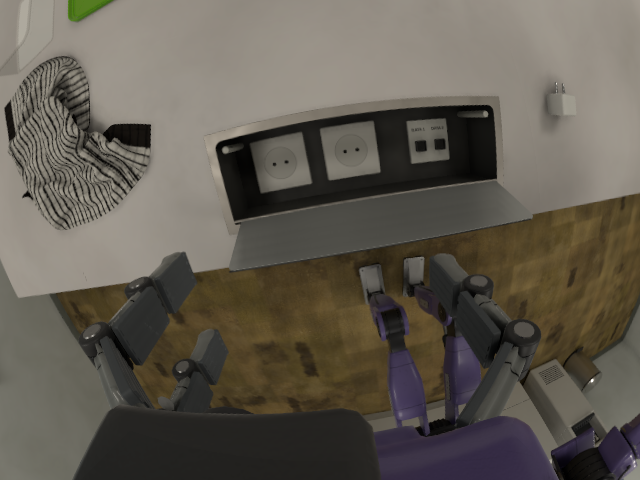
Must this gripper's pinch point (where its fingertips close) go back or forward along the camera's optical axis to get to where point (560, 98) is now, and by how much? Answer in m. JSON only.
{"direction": "forward", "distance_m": 0.119}

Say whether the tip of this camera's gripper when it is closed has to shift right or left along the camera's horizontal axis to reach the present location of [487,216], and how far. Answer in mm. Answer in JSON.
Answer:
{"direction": "right", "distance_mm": 202}

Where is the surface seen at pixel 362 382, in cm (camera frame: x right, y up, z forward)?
(26.2, -87.7, 157.0)

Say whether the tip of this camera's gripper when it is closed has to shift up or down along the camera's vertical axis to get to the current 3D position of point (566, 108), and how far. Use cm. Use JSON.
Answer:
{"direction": "up", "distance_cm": 22.3}

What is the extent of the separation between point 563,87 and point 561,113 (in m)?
0.051

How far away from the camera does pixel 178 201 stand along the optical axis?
36.1 cm

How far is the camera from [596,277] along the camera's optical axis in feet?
4.450

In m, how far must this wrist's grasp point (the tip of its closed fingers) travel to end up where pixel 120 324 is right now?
0.099

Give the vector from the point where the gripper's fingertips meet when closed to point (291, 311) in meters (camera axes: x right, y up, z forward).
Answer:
(-0.137, -0.321, 1.191)

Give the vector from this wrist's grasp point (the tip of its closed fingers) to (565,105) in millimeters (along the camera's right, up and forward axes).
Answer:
(365, 227, 117)

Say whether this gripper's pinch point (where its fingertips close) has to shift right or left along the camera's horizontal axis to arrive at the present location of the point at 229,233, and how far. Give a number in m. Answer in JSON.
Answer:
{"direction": "left", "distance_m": 0.123}

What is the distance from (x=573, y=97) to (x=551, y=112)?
0.158 ft

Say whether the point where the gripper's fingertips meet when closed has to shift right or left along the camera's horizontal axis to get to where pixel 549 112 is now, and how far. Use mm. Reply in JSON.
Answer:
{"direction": "right", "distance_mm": 361}

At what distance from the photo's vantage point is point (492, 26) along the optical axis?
0.872ft

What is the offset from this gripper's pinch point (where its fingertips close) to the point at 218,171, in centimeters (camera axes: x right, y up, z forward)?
(-13.0, 11.8, 19.4)

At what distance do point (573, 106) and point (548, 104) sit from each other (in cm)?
4.3

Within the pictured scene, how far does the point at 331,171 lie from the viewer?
42.6 cm

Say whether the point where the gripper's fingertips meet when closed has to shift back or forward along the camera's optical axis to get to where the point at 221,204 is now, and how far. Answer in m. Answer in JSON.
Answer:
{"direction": "forward", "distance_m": 0.211}

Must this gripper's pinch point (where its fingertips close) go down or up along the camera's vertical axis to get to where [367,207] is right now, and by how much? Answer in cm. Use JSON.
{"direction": "up", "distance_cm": 6.9}

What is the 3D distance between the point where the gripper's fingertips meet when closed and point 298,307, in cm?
122.4
